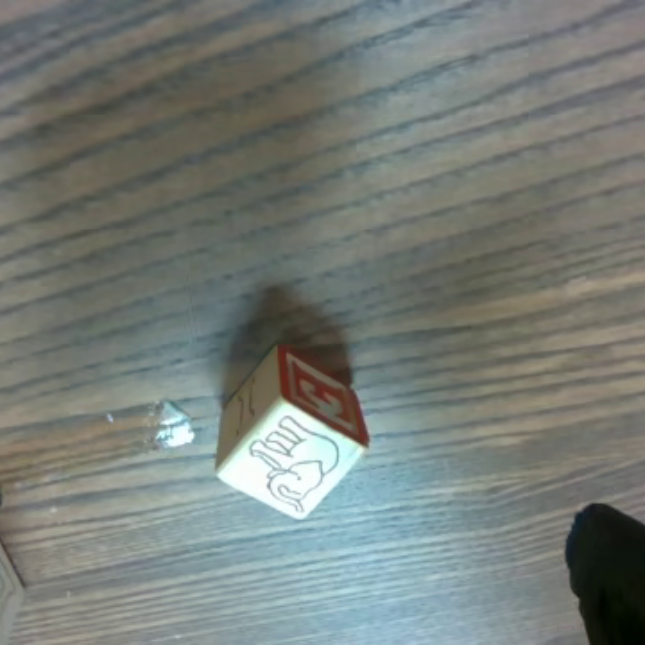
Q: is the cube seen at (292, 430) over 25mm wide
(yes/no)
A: yes
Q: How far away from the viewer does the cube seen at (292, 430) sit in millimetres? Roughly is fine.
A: Looks like 148mm.
